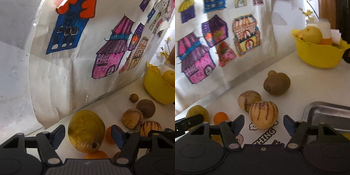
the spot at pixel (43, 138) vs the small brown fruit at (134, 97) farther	The small brown fruit at (134, 97)
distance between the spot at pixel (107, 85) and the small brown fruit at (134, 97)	14 cm
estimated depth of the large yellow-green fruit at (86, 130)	13 cm
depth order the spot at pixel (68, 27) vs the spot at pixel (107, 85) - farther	The spot at pixel (107, 85)
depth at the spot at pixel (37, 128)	16 cm
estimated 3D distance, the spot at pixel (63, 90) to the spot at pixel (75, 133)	6 cm
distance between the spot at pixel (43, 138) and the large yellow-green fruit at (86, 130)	6 cm
